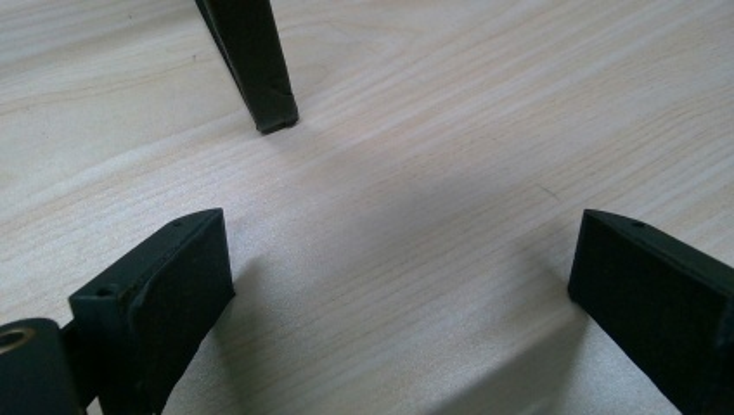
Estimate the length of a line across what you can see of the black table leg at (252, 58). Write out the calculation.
True span ≈ 1.8 cm
Edge pixels: (230, 70), (281, 45)
Span in the image = sqrt((281 - 230)^2 + (70 - 45)^2) = 57 px
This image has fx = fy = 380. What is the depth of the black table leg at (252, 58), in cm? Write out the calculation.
Depth = focal length * true span / span in the image = 380 * 1.8 / 57 = 12.0 cm
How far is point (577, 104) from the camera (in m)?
0.160
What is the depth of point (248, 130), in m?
0.152
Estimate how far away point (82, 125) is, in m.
0.153
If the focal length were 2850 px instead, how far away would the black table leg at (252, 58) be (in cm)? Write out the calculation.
Depth = focal length * true span / span in the image = 2850 * 1.8 / 57 = 90.0 cm
